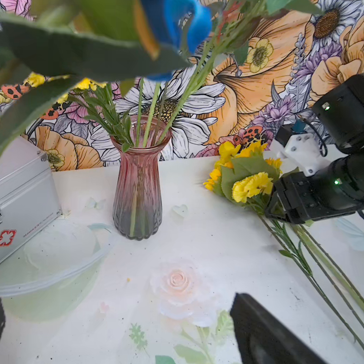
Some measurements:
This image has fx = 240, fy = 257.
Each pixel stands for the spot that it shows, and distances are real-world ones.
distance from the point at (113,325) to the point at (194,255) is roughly 19 centimetres
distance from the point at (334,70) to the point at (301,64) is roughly 10 centimetres
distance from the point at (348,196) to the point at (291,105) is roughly 42 centimetres
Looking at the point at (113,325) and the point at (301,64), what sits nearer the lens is the point at (113,325).
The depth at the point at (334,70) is 69 centimetres.
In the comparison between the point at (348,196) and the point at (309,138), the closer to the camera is the point at (348,196).
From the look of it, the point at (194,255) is 48 centimetres from the camera.
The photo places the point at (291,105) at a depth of 72 centimetres.
